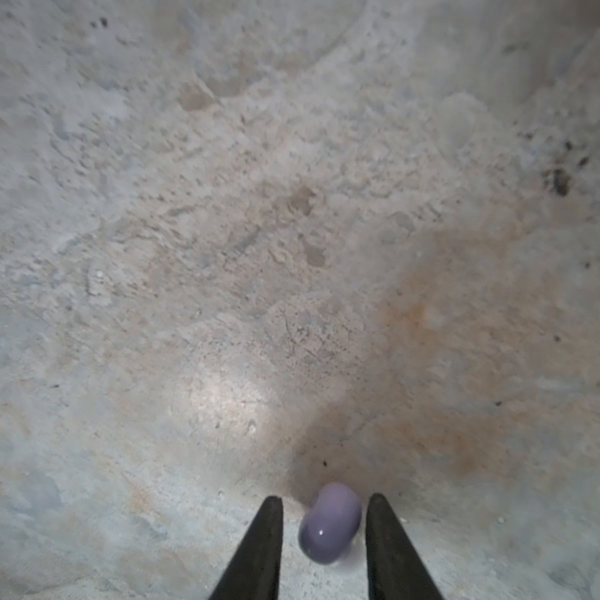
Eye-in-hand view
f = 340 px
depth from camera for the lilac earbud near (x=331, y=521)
It's roughly 9.4 cm from the lens.
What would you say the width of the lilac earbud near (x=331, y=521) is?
I'd say 1.4 cm.
